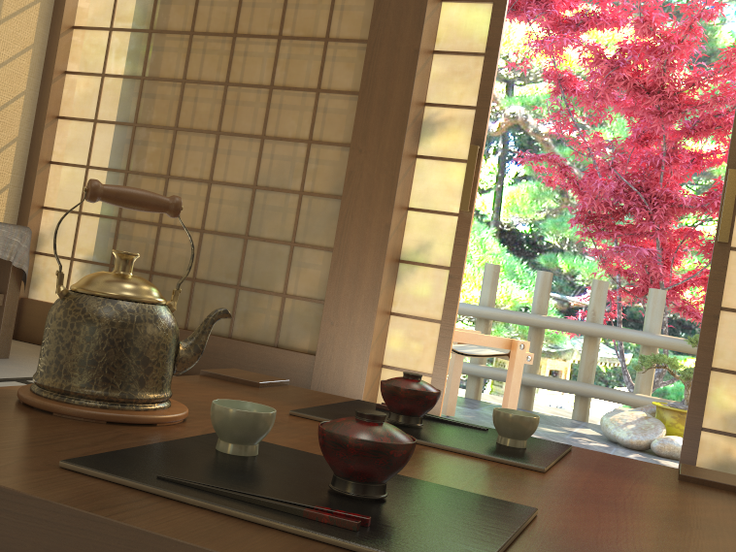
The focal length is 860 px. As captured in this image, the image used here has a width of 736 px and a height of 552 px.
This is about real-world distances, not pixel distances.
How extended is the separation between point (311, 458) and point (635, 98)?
5.84m

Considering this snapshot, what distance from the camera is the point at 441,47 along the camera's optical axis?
4060 millimetres

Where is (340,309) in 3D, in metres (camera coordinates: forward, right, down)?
(3.92, -0.13, 0.15)

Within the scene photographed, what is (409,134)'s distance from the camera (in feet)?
12.8

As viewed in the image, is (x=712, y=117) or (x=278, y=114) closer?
(x=278, y=114)

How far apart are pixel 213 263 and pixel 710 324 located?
7.57 ft

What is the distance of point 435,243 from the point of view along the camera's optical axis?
400cm

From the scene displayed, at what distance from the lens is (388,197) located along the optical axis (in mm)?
3878

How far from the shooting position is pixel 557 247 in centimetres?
979

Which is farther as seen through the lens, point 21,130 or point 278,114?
point 21,130

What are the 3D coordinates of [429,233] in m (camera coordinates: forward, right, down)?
(4.01, 0.29, -0.20)

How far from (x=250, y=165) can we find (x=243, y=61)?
532 millimetres

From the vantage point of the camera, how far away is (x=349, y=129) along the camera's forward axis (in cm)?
407

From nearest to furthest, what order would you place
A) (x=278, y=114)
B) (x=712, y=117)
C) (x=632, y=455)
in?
(x=278, y=114), (x=632, y=455), (x=712, y=117)

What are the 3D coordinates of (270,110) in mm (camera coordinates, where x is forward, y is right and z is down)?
(4227, -480, -816)

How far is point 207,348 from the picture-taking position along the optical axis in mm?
4197

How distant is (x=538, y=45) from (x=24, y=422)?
5.65 metres

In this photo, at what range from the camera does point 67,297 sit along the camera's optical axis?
3.57ft

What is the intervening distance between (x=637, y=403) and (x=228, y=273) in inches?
127

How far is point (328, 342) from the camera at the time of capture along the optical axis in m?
3.93

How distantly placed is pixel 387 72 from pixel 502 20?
577mm

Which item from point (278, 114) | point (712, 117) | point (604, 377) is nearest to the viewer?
point (278, 114)

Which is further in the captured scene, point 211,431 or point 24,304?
point 24,304
